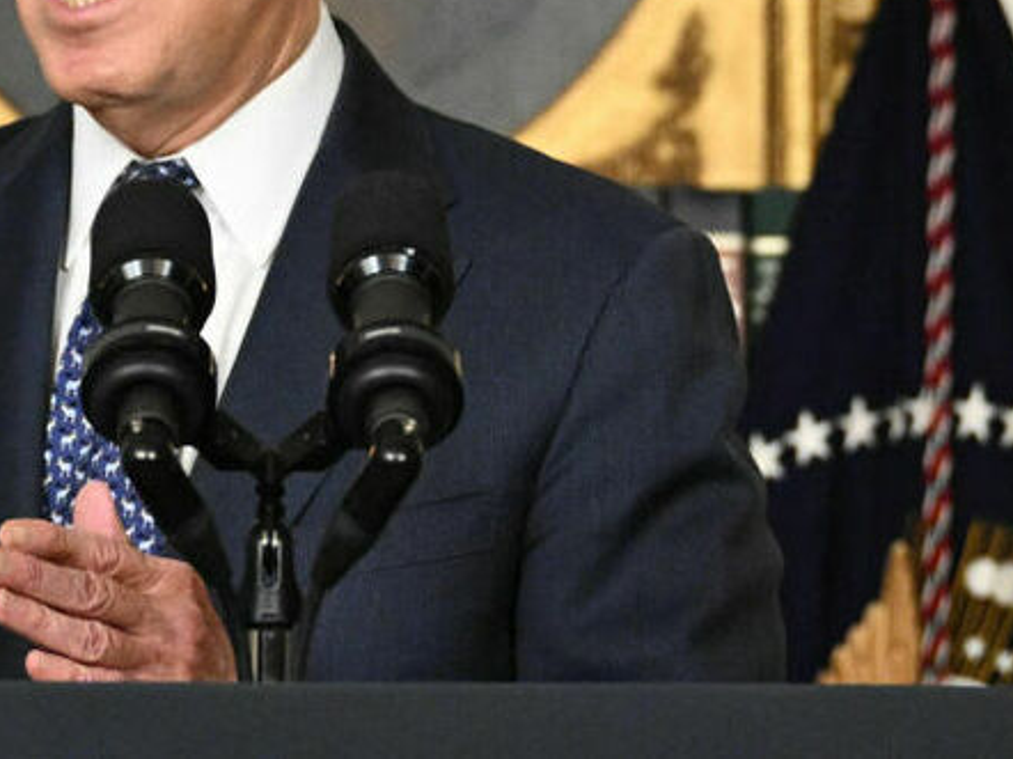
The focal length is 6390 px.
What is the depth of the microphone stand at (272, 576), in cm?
362.9
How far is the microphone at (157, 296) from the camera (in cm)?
364.8
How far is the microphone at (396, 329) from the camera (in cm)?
361.7
